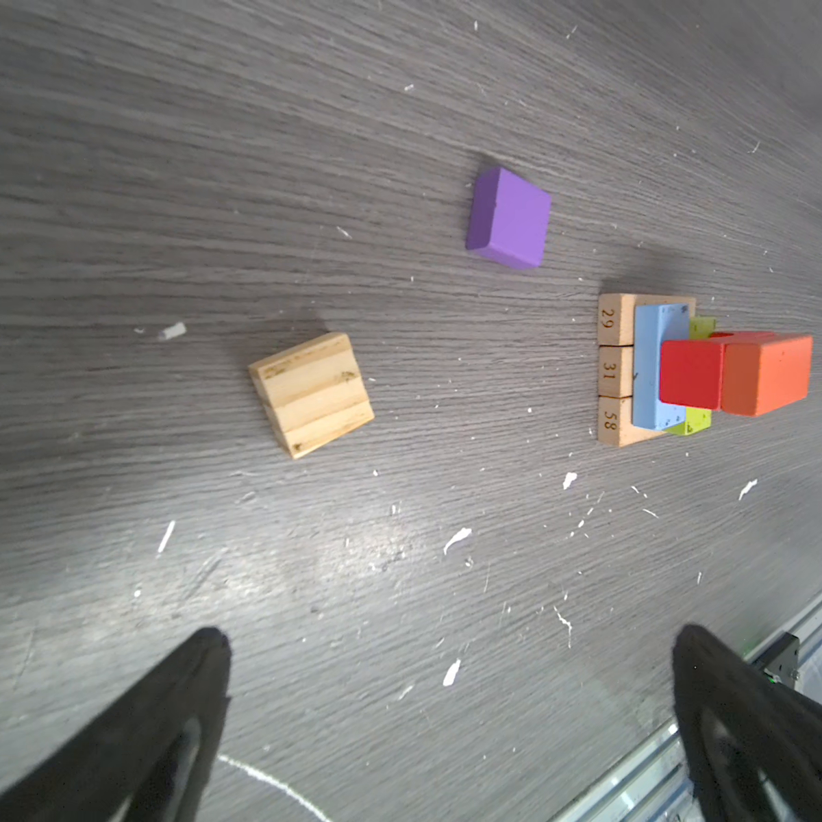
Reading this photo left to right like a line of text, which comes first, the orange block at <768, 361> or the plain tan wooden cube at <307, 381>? the plain tan wooden cube
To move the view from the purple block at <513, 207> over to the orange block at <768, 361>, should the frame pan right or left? right
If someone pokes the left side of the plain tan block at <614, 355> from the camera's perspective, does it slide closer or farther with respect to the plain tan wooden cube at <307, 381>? farther
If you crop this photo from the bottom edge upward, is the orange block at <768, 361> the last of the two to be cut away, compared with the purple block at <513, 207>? no
